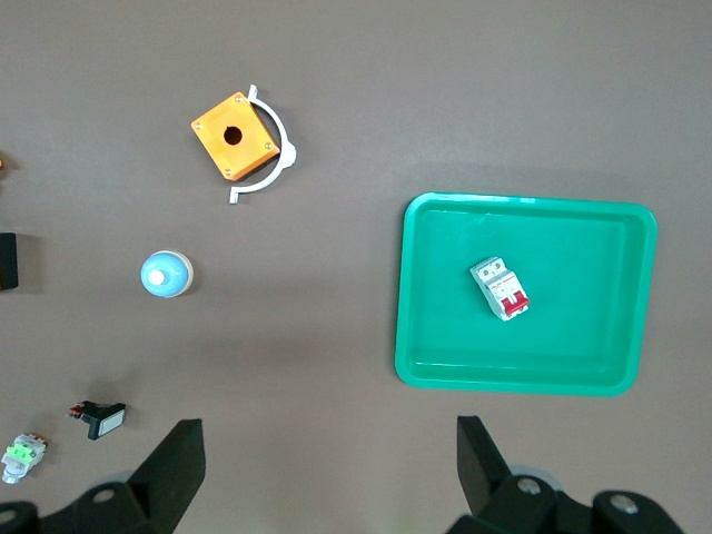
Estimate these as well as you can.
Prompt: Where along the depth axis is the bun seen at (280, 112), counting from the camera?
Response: no bun in this image

